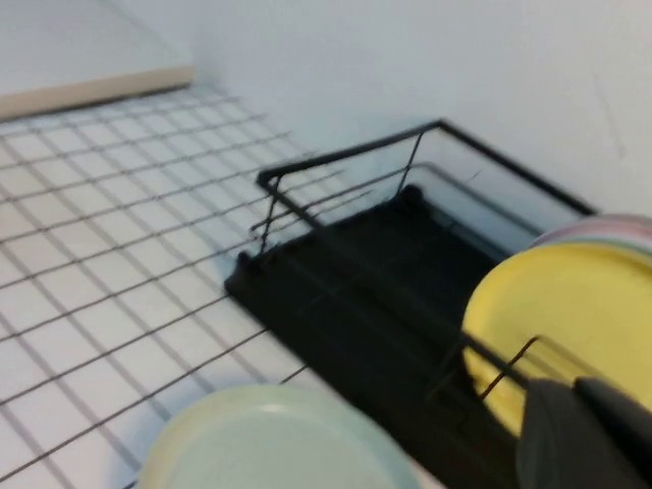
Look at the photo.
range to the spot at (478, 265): 67 centimeters
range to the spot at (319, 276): 58 centimeters
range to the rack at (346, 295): 57 centimeters
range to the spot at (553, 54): 57 centimeters
